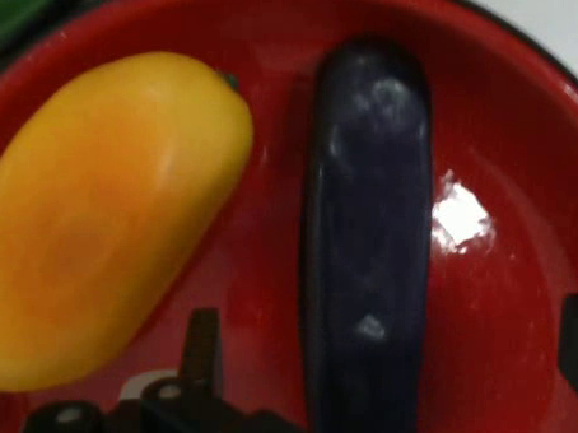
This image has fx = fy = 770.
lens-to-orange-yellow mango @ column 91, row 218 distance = 8.2 inches.
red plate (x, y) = column 542, row 97
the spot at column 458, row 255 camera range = 10.2 inches.
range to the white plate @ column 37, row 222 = White plate not visible.
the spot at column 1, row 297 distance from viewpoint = 8.2 inches.
